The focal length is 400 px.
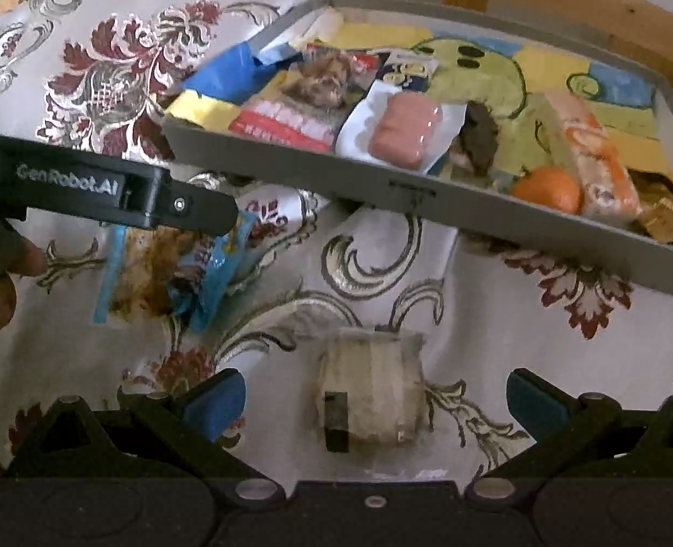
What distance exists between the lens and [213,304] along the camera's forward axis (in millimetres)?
196

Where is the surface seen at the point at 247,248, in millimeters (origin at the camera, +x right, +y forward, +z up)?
(-48, 212, 13)

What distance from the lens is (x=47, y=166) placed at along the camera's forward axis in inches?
3.84

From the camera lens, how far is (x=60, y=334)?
0.189 metres

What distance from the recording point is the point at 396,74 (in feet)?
0.921

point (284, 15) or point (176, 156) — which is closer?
point (176, 156)

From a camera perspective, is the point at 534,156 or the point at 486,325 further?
the point at 534,156

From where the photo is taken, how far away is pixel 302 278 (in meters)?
0.201

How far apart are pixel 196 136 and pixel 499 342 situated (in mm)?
206

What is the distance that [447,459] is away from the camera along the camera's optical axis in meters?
0.161

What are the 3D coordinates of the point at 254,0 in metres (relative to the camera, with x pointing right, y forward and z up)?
(-0.080, 0.304, 0.247)

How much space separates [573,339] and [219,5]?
1.223 feet

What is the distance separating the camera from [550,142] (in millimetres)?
227

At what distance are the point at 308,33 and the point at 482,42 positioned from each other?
0.166m

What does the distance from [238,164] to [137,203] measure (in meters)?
0.134

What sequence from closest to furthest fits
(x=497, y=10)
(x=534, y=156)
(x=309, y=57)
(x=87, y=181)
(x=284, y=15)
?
(x=87, y=181)
(x=534, y=156)
(x=309, y=57)
(x=284, y=15)
(x=497, y=10)

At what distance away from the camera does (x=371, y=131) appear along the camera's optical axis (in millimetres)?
228

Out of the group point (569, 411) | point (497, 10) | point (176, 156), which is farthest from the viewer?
point (497, 10)

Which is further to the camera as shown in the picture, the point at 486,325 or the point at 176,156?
the point at 176,156

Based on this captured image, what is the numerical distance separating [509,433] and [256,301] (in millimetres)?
138

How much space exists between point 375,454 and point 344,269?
0.295ft

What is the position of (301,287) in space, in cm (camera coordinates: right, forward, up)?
(-1.7, 19.9, -0.7)

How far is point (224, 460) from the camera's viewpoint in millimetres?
65
